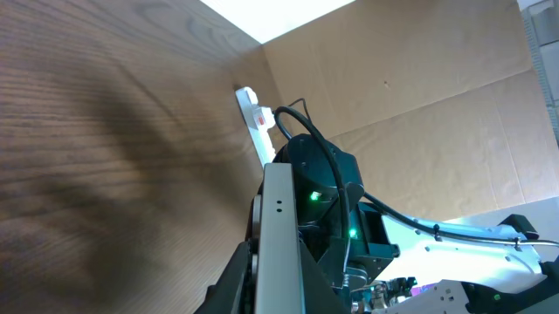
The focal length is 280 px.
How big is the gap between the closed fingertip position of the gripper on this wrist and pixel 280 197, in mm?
20

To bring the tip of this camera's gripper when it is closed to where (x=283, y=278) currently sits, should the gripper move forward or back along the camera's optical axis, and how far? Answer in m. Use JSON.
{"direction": "back", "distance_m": 0.022}

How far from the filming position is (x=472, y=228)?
323 millimetres

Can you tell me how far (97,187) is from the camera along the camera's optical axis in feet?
0.84

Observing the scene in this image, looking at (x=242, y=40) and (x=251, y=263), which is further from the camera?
(x=242, y=40)

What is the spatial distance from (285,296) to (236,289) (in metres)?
0.01

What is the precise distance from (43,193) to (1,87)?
83mm

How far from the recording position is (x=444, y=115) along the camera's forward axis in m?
0.92

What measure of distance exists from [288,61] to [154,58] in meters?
0.70

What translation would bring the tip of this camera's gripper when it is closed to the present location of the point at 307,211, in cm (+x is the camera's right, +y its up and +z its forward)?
(2.1, -0.7, 11.7)

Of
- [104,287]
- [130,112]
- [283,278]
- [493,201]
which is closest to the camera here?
[283,278]

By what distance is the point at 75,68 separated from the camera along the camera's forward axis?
10.74 inches

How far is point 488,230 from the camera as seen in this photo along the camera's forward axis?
0.33 metres

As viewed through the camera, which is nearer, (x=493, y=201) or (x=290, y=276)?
(x=290, y=276)

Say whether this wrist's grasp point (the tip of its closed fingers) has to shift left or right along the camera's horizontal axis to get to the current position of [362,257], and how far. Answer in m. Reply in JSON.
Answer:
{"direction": "right", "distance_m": 0.073}

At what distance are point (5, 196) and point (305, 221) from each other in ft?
0.68

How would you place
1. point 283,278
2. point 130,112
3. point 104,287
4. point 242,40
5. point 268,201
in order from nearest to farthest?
point 283,278
point 268,201
point 104,287
point 130,112
point 242,40

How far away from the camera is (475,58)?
869 mm

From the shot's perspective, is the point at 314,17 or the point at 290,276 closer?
the point at 290,276

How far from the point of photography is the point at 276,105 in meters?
0.98

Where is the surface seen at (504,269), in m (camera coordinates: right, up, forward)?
(0.231, -0.117, 0.291)

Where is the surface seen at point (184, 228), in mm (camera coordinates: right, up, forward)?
(-119, -87, 349)

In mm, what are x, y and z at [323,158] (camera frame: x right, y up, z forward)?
(32, -1, 220)

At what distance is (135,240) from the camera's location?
0.906ft

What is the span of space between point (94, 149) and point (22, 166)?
6.2 centimetres

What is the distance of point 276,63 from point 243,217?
71.6 centimetres

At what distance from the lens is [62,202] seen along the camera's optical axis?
22.3cm
